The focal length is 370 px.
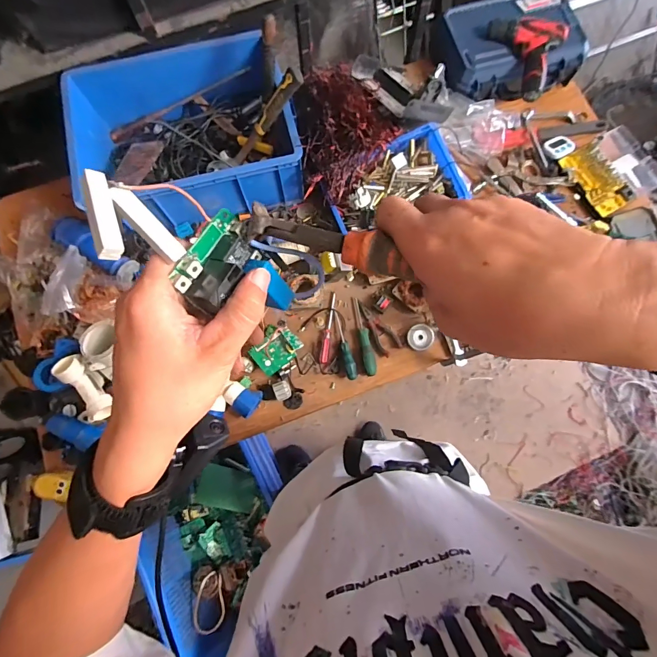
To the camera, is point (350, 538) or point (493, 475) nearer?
point (350, 538)

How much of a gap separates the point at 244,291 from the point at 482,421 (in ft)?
5.204

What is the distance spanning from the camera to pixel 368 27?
1300mm

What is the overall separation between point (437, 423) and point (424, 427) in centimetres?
6.4

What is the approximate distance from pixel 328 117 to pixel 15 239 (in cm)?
79.7

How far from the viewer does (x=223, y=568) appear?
124.5cm

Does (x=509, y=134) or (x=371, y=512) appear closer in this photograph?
(x=371, y=512)

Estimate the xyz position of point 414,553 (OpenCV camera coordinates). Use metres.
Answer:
(0.076, 0.199, 0.331)

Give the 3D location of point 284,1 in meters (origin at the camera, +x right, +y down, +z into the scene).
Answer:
(-0.109, -0.803, 0.916)

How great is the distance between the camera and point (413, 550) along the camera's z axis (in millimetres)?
335

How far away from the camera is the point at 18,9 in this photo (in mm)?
774

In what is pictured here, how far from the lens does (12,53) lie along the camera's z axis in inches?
34.51

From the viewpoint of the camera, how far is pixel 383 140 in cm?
85.2

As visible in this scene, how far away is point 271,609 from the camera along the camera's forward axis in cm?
33.6

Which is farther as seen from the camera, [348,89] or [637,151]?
[637,151]

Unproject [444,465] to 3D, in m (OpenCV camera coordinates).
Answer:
(0.172, 0.204, 0.554)

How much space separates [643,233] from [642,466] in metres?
1.178

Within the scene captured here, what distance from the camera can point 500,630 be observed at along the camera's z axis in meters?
0.224

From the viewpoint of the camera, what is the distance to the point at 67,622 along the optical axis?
22.8 centimetres

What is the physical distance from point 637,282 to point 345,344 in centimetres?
73.3

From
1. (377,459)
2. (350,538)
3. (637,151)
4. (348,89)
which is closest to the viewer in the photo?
(350,538)

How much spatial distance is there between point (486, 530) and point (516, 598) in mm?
108

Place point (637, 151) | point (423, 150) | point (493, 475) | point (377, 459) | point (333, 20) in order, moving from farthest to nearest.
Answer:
point (493, 475)
point (333, 20)
point (637, 151)
point (423, 150)
point (377, 459)
